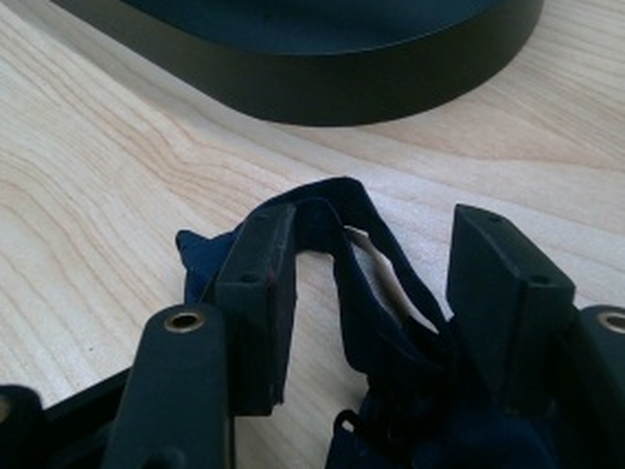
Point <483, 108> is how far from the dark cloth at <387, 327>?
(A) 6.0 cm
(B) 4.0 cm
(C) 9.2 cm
C
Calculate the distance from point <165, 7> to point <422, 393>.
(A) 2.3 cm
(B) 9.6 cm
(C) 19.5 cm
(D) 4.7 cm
C
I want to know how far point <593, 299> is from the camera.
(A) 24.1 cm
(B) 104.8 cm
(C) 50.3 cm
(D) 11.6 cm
D
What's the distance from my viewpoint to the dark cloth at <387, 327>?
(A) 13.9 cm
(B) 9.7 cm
B
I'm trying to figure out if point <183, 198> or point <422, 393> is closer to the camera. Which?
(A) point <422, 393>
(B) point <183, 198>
A
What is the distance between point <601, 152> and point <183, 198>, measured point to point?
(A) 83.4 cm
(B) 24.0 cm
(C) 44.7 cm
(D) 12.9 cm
D
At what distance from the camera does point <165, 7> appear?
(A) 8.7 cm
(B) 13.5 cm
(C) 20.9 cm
C
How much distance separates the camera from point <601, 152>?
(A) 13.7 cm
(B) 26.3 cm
A
